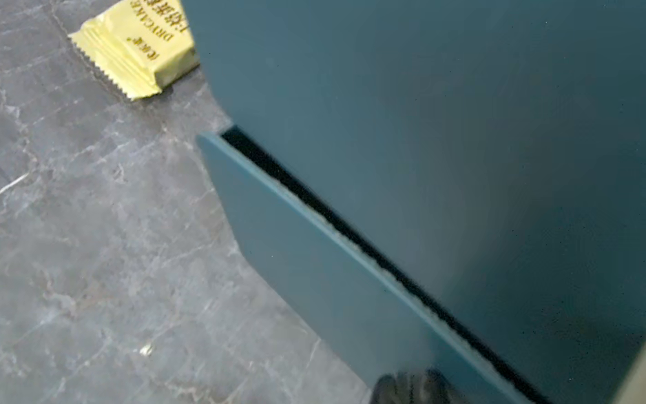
When the spot at pixel (10, 34) and the spot at pixel (328, 394) are compared by camera distance, the farther is the spot at pixel (10, 34).
Comparing how far the spot at pixel (65, 249) and the spot at pixel (342, 376) are from the camera, the farther is the spot at pixel (65, 249).
The spot at pixel (352, 379) appears at a camera distance of 6.1 inches.
The spot at pixel (349, 382) has a depth from the camera of 6.1 inches.
From the look of it, the spot at pixel (215, 386) is 6.2 inches from the camera.
